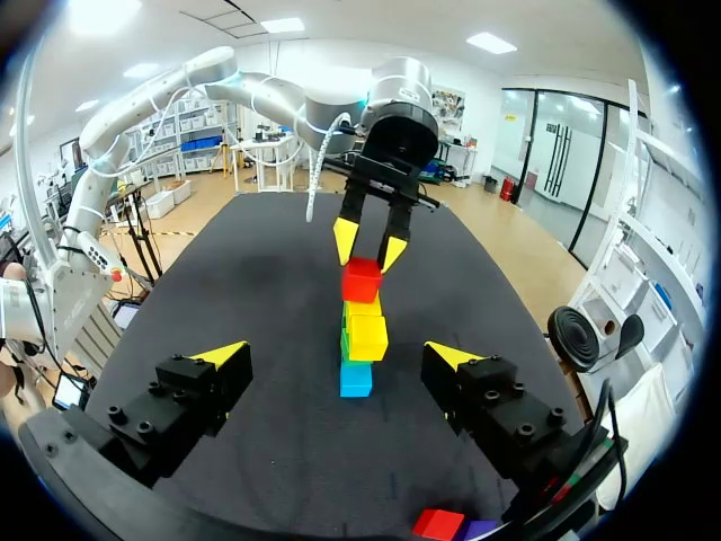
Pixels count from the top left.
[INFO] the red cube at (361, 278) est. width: 3.4cm.
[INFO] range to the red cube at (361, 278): 20.8cm.
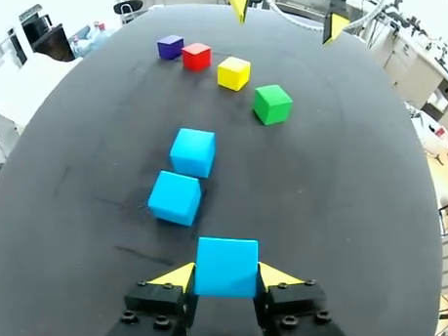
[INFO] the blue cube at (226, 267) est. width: 3.1cm.
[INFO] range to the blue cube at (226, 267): 9.8cm.
